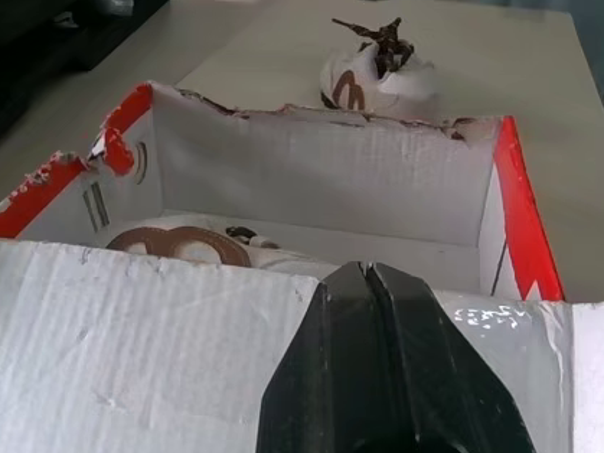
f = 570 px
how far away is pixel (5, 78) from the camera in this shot 412 millimetres
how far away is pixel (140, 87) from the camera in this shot 286 millimetres
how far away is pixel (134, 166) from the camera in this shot 282 millimetres
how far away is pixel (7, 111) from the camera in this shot 399 millimetres
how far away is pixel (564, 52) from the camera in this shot 594 millimetres
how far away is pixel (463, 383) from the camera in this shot 63 millimetres
